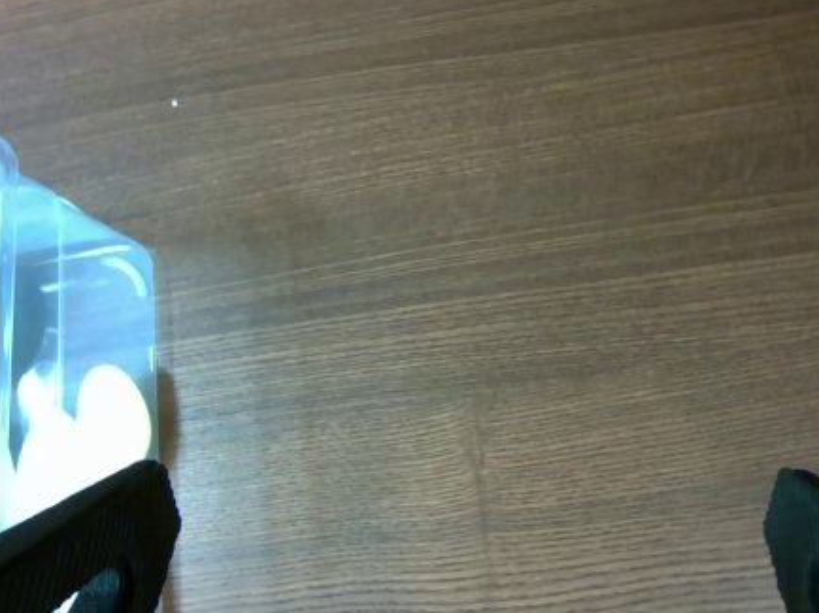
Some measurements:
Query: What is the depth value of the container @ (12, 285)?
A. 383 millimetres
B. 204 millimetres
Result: B. 204 millimetres
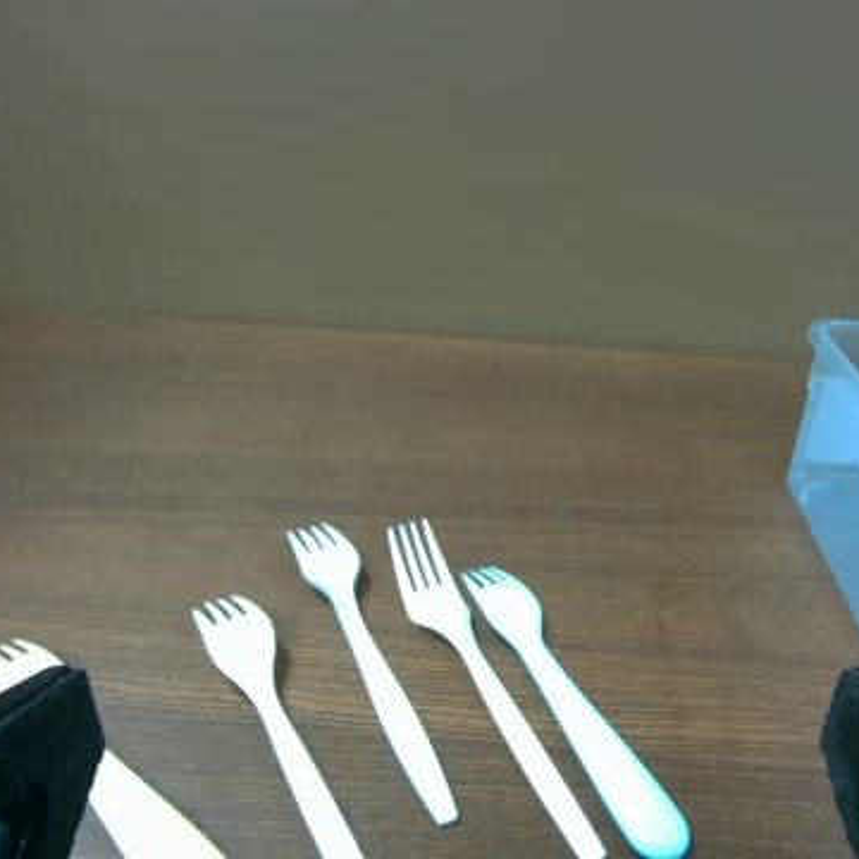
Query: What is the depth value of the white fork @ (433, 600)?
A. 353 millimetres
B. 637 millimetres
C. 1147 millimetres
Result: A. 353 millimetres
